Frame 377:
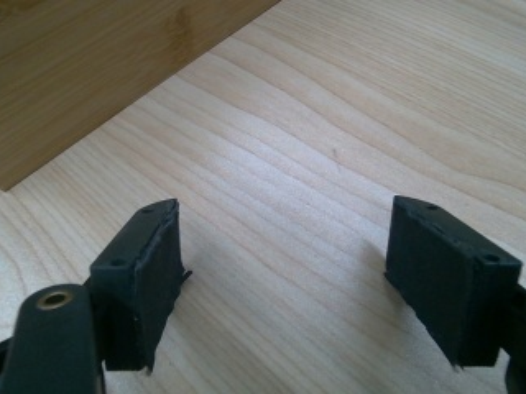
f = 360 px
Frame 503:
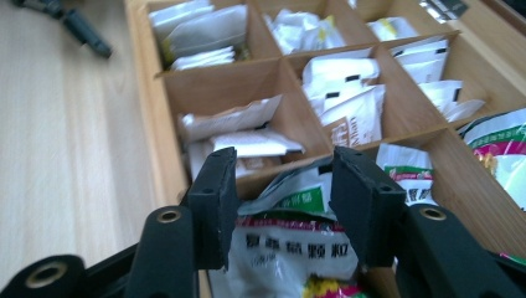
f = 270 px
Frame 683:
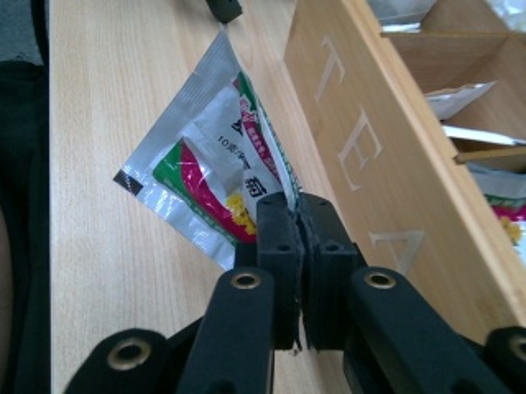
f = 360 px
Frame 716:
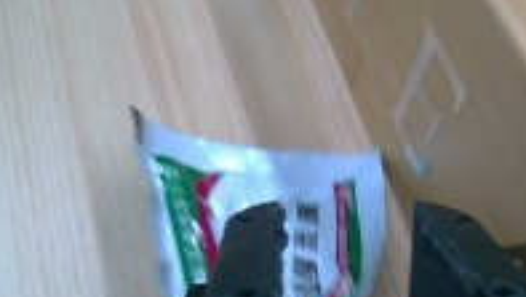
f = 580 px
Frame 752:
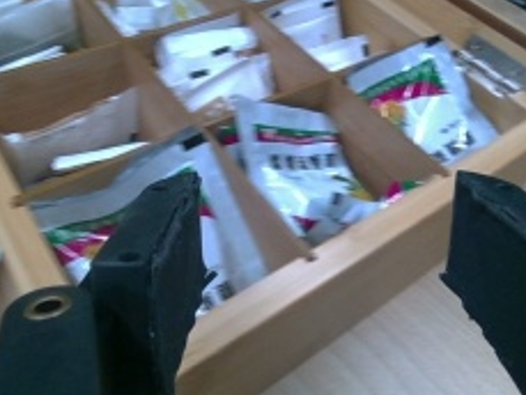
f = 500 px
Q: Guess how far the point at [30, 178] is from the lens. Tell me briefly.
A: About 23.3 centimetres from the camera.
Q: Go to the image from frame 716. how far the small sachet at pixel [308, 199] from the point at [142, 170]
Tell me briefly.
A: Estimated: 5.0 centimetres.
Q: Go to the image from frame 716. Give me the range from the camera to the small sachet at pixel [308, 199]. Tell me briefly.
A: 17.0 centimetres, roughly.
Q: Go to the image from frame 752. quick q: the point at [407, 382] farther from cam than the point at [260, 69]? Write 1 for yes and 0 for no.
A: 0
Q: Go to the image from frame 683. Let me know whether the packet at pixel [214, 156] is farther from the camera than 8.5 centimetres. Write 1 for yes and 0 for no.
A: 1
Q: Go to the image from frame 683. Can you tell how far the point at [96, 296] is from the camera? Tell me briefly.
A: 15.5 centimetres or so.
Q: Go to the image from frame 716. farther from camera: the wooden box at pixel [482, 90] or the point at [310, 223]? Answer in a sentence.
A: The point at [310, 223], it's more distant.
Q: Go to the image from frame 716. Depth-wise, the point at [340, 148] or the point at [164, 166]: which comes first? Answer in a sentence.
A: The point at [164, 166] is closer to the camera.
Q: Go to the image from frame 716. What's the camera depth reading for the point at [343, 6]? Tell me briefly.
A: Approximately 19.7 centimetres.
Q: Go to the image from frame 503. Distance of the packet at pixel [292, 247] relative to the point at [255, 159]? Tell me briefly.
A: About 5.6 centimetres.
